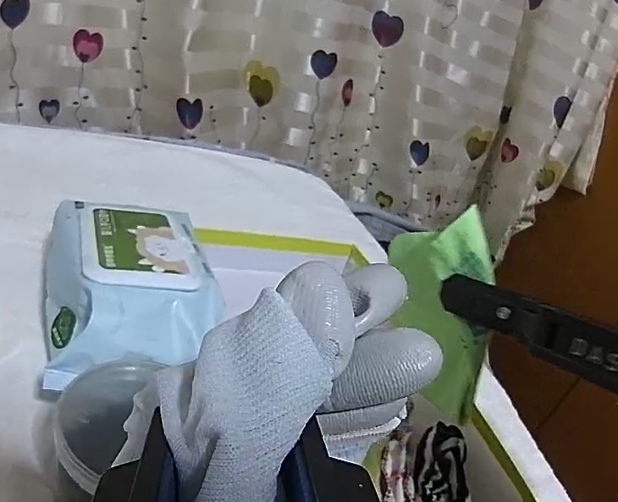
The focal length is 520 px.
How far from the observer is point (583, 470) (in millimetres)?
923

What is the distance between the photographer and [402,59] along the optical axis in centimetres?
89.7

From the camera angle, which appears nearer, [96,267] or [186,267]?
[96,267]

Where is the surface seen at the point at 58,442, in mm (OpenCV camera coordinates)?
(-92, 72, 170)

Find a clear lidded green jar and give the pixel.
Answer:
(102,422)

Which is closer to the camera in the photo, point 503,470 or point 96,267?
point 96,267

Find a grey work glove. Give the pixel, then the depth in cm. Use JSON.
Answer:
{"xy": [288, 338], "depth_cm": 10.6}

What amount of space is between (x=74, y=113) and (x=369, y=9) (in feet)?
1.69

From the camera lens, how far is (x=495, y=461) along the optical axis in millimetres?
279

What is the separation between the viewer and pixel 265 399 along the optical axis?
3.82 inches

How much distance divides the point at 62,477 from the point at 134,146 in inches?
16.49

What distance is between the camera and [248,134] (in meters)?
0.86

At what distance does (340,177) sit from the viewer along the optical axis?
3.279 ft

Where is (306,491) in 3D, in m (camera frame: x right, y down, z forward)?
(0.001, 0.042, 0.085)

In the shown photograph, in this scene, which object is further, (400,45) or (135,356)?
(400,45)

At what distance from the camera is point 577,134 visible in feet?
3.16

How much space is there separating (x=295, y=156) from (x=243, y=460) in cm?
81.1

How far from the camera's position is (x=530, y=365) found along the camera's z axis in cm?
108.5

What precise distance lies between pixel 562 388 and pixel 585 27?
28.97 inches
